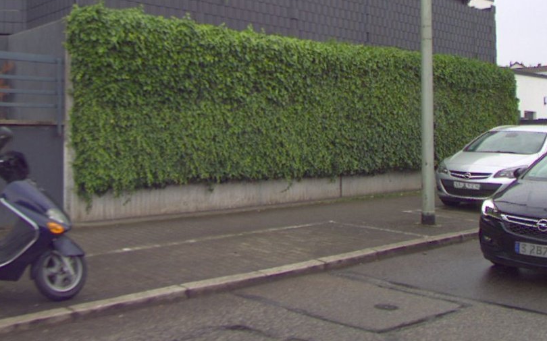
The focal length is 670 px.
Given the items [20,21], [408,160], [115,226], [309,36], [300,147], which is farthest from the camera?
[408,160]

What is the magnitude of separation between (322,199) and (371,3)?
482 cm

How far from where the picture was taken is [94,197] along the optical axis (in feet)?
31.7

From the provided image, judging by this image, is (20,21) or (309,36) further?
(309,36)

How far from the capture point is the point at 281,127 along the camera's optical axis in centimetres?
1205

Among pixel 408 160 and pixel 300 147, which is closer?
pixel 300 147

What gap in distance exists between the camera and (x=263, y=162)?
11.8m

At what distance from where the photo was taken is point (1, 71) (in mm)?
10360

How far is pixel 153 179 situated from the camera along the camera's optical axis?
10.1 metres

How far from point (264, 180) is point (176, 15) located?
3502 mm

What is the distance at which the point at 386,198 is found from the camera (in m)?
13.8

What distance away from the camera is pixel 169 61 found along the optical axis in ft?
32.9

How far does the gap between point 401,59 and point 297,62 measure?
3436 millimetres

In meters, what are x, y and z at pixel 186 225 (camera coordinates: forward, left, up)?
(9.27, 1.22, -0.74)

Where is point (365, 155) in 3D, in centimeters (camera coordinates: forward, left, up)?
(1397, -182, 30)

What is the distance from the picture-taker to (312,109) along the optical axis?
12.6 meters

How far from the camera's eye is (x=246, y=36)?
11.3 m

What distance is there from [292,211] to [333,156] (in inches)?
94.5

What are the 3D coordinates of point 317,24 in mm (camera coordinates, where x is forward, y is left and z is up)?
(13799, -873, 2884)

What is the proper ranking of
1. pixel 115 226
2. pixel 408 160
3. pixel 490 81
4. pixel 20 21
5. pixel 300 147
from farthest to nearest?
pixel 490 81
pixel 408 160
pixel 300 147
pixel 20 21
pixel 115 226

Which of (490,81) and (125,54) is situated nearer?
(125,54)

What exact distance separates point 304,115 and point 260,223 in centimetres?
323

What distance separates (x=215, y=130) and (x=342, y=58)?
362cm
